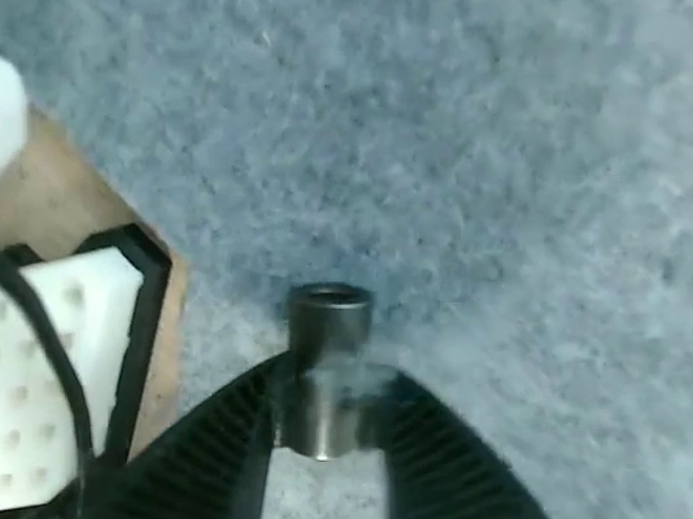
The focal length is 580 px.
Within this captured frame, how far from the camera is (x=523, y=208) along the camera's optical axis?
4.75 inches

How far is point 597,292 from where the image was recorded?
4.80 inches

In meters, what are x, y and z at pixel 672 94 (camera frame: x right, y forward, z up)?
(0.063, 0.112, 0.032)

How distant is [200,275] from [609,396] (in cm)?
9.4

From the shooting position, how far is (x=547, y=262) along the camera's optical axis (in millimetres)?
122

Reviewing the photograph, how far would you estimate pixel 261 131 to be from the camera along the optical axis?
12.5 cm

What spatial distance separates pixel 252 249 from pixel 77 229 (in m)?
0.043

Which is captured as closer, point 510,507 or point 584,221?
point 510,507

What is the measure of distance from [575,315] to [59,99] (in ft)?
0.400

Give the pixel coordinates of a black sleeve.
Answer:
(330, 319)

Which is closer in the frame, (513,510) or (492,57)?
(513,510)

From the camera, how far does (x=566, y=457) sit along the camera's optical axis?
0.130 meters

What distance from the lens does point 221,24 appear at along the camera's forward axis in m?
0.122

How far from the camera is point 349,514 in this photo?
14.1cm

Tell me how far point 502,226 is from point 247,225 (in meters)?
0.055

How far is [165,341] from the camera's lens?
13.9cm

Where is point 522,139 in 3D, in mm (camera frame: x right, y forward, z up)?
(35, 118, 24)

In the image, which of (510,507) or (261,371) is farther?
(261,371)
